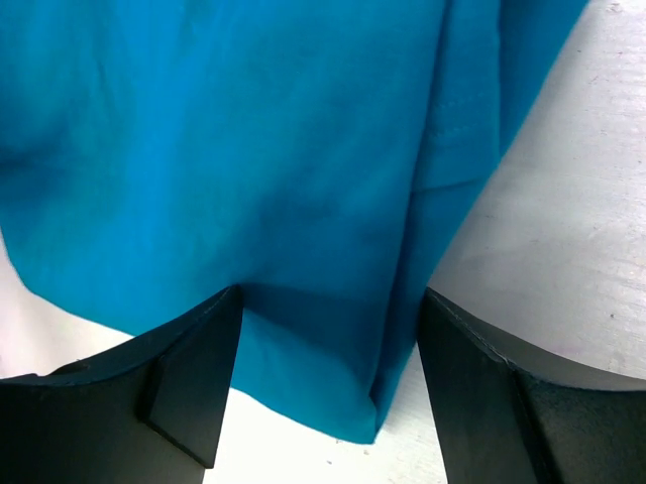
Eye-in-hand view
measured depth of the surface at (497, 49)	10.2 cm
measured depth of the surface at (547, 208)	12.3 cm
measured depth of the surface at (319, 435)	20.6 cm
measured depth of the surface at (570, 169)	11.6 cm
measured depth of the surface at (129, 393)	6.7 cm
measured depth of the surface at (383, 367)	15.0 cm
